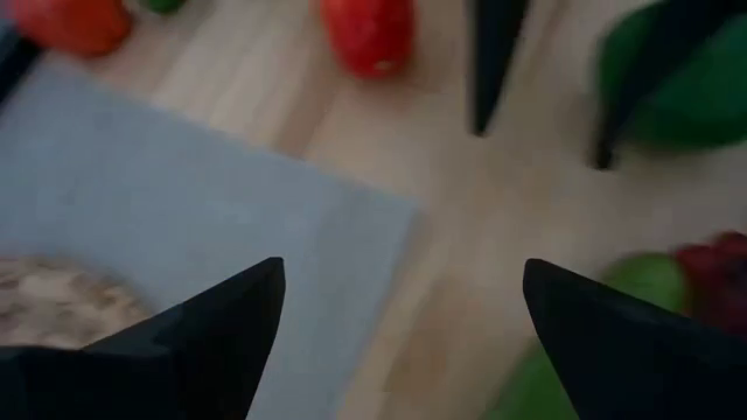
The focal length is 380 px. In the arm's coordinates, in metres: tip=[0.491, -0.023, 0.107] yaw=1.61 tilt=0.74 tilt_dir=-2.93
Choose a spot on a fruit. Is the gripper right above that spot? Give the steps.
Fruit: pixel (369, 23)
Going straight down, the gripper lands at: (424, 319)
Gap right in the picture: about -0.023 m
Gap up in the picture: about 0.164 m
Picture right, in the arm's axes = (cos(yaw), sin(yaw)) = (cos(1.61), sin(1.61)) = (-0.039, 0.999)
Picture up, in the arm's axes = (-sin(yaw), cos(yaw)) = (-0.999, -0.039)
Move = gap right * picture right + gap up * picture up = -0.023 * (-0.039, 0.999) + 0.164 * (-0.999, -0.039) = (-0.163, -0.029) m
New position = tip + move = (0.491, -0.023) + (-0.163, -0.029) = (0.328, -0.052) m
Length of the move = sqrt((-0.163)^2 + (-0.029)^2) = 0.166 m
Lined up (within 0.02 m)? 0.166 >= 0.02, so no
